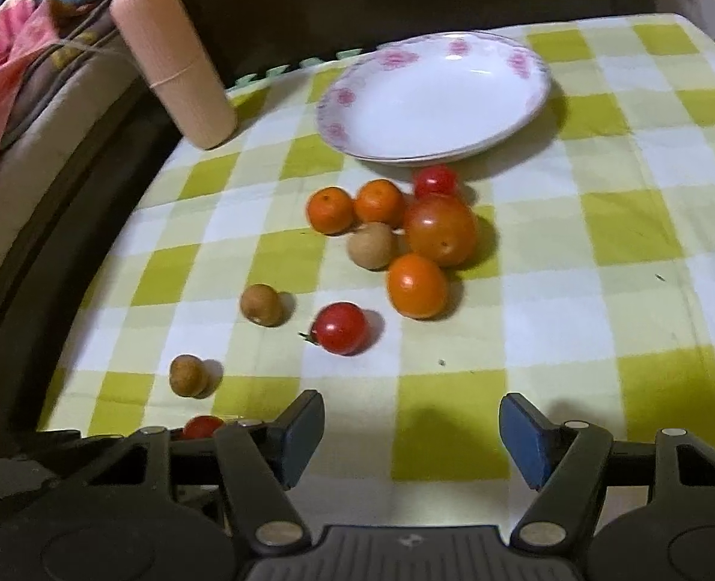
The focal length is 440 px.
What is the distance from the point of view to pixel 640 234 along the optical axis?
0.726ft

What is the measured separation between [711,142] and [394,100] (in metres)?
0.256

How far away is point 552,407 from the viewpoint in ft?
0.623

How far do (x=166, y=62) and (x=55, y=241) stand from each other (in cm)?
18.4

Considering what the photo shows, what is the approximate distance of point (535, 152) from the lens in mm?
282

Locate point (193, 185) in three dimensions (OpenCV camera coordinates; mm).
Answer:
(-154, -97, 392)

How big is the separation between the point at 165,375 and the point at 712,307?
33.0cm

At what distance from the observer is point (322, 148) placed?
0.360 metres

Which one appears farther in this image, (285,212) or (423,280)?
(285,212)

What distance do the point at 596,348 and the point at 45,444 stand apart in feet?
0.879

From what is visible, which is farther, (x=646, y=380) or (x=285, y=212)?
(x=285, y=212)

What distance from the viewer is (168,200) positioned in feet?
1.285

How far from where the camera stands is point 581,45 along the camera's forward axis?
33.1 cm

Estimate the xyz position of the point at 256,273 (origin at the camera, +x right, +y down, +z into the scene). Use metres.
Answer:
(-0.069, -0.011, 0.301)

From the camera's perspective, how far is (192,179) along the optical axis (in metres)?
0.400

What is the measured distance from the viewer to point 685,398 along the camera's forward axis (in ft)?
0.541

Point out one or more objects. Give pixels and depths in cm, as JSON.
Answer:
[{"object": "round cherry tomato", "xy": [340, 328], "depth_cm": 23.3}]

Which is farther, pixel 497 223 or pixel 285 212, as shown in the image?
pixel 285 212
